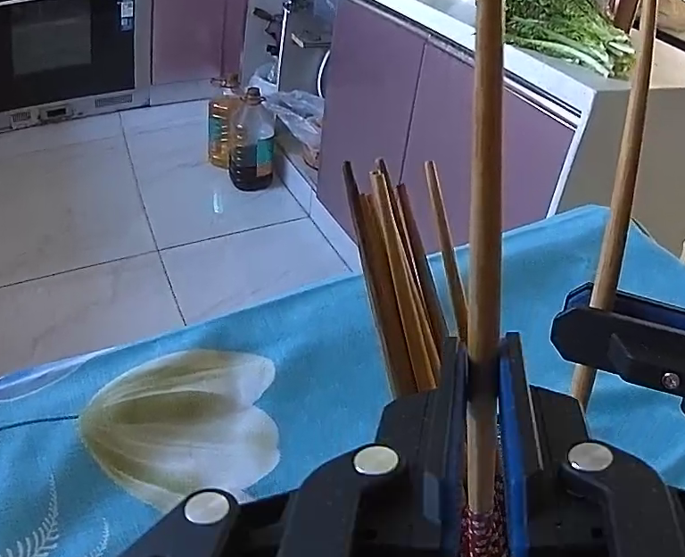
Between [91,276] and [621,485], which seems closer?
[621,485]

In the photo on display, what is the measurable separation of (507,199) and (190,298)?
0.934 meters

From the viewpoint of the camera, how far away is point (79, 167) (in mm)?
1911

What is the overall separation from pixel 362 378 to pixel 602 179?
63.6 cm

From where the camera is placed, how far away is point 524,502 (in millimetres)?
74

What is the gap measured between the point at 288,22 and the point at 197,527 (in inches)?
71.94

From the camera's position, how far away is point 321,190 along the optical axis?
167.9 cm

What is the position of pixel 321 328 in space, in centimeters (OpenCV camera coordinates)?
(-1.6, 3.6, 39.4)

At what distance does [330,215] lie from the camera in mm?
1680

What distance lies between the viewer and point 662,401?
36.4 cm

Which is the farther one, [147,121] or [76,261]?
[147,121]

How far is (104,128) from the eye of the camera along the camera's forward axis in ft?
7.020

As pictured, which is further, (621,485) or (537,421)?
(537,421)

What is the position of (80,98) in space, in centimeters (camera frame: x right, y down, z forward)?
(-119.9, -72.6, 214.5)

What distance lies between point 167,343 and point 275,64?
1675mm

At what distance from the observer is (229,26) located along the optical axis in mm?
2216

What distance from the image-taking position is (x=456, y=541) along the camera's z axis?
2.96 inches
